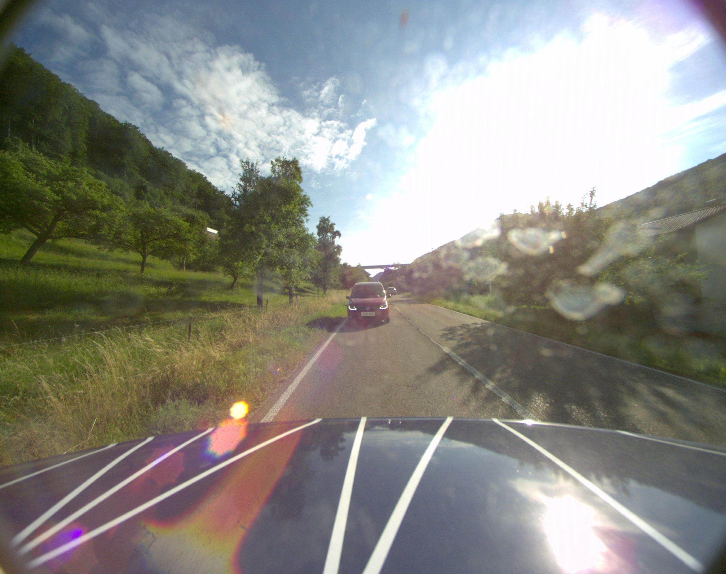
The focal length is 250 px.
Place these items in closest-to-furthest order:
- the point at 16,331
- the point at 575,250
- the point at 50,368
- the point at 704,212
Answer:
the point at 50,368
the point at 16,331
the point at 575,250
the point at 704,212

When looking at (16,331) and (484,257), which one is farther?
(484,257)

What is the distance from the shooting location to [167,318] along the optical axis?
10865mm

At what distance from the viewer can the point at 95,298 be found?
1084 centimetres

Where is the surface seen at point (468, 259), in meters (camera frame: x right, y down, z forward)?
(13.08, -3.77, 32.08)

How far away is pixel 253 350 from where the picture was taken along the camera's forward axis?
6.51 metres

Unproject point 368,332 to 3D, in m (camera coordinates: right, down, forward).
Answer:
(0.16, 1.55, 9.35)

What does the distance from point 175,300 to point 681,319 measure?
26.0 m

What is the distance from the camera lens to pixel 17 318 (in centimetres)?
835

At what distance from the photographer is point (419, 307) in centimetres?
1825

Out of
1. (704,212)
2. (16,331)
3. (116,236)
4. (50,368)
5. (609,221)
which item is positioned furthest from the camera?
(704,212)

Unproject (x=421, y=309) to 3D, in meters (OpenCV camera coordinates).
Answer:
(3.82, 1.30, 17.07)

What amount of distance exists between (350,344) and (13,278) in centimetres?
1352

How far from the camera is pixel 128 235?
18.4 m

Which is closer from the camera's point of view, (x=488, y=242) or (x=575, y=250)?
(x=575, y=250)

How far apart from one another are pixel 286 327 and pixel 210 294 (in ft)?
33.9

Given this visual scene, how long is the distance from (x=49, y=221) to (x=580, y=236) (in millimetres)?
27933

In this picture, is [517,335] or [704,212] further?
[704,212]

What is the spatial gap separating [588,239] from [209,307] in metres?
18.6

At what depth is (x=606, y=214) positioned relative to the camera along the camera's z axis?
11265 mm

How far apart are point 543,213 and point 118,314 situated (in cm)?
1817

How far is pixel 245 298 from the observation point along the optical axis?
755 inches

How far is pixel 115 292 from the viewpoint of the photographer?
38.8ft
